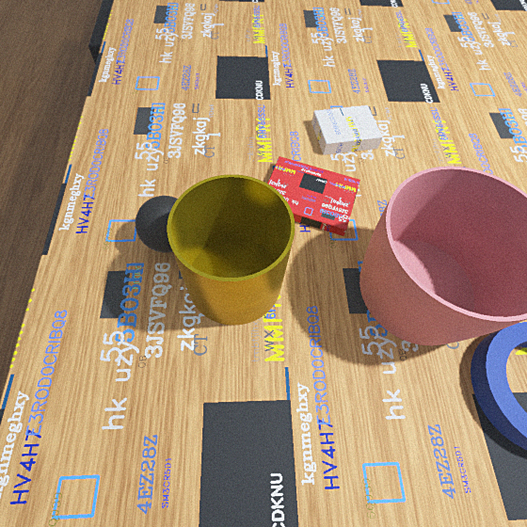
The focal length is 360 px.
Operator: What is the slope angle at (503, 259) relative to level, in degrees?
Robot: Roughly 84 degrees.
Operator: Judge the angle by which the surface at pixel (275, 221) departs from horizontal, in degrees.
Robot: Roughly 90 degrees.
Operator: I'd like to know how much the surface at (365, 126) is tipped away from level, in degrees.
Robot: Roughly 0 degrees.
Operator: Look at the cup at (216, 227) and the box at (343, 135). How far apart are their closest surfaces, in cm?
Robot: Roughly 15.5cm.
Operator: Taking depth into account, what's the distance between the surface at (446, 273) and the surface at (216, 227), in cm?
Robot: Roughly 24.4cm.
